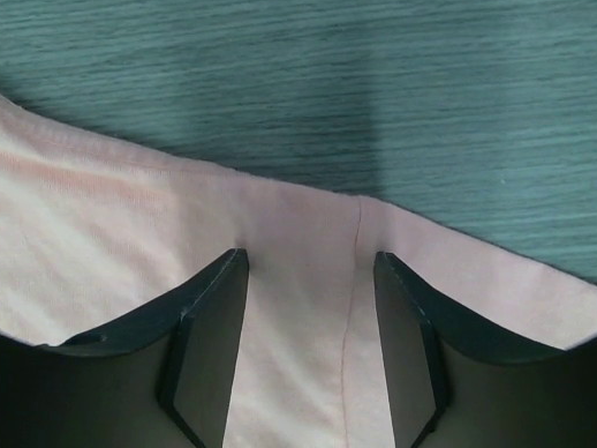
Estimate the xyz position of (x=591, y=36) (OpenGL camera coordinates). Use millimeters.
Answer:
(88, 56, -128)

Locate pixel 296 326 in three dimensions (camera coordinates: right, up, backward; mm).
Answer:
(-1, -36, -163)

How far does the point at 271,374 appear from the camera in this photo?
16.8 centimetres

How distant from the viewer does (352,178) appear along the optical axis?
14.7cm

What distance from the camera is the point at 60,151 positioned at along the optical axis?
5.98 inches

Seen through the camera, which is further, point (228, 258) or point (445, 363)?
point (228, 258)

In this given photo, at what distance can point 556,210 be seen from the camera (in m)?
0.143

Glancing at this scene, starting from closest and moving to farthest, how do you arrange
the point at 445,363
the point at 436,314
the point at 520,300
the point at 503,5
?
the point at 445,363
the point at 436,314
the point at 503,5
the point at 520,300

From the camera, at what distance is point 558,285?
0.149 m

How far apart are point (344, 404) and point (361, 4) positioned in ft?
0.452

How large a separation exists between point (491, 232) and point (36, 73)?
0.159m

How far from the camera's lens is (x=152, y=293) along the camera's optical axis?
0.165 metres

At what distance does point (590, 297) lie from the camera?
149 millimetres

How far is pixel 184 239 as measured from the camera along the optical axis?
15.8cm

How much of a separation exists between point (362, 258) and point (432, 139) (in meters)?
0.046

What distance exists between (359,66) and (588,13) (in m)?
0.069

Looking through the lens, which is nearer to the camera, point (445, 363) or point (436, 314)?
point (445, 363)

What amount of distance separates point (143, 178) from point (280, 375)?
0.281 feet

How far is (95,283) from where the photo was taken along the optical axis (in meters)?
0.166

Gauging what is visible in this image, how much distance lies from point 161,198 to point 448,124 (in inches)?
3.85

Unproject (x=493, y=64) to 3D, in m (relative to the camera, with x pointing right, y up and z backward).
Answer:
(0.060, 0.049, -0.133)

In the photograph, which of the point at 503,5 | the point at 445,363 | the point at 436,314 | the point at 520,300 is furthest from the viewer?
the point at 520,300

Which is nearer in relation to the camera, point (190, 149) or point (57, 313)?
point (190, 149)
